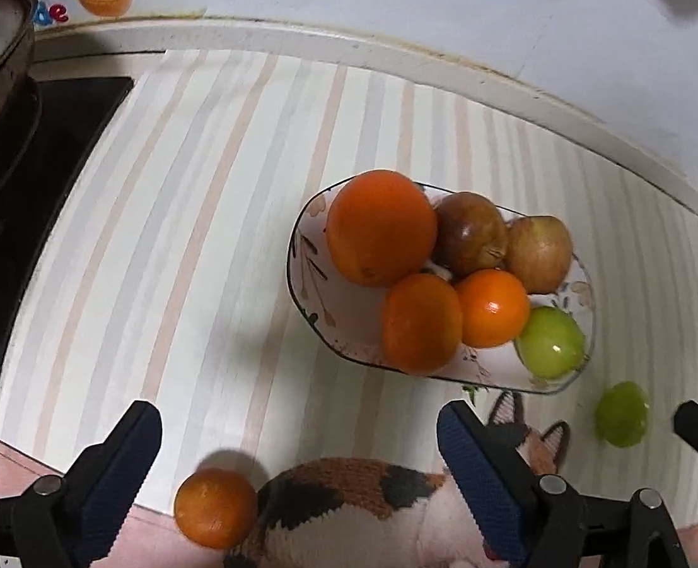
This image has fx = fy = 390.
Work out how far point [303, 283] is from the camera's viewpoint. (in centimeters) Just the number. 27.6
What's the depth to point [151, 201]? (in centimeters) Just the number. 30.4
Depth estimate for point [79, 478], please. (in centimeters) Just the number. 6.2
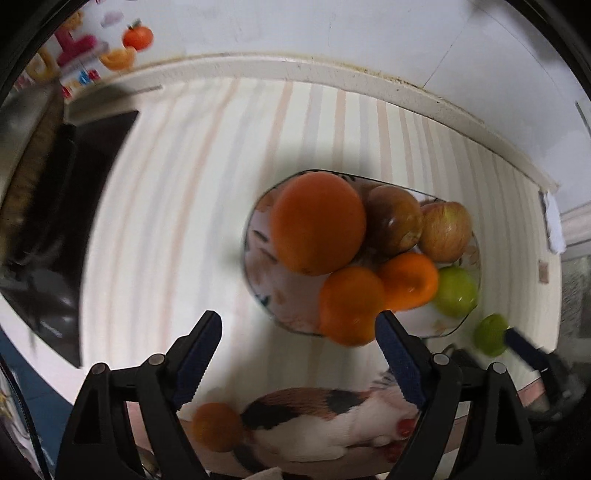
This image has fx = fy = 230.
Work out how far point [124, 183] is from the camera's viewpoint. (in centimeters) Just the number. 22.7
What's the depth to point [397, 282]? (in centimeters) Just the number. 17.1
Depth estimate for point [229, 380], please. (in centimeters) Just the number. 20.0
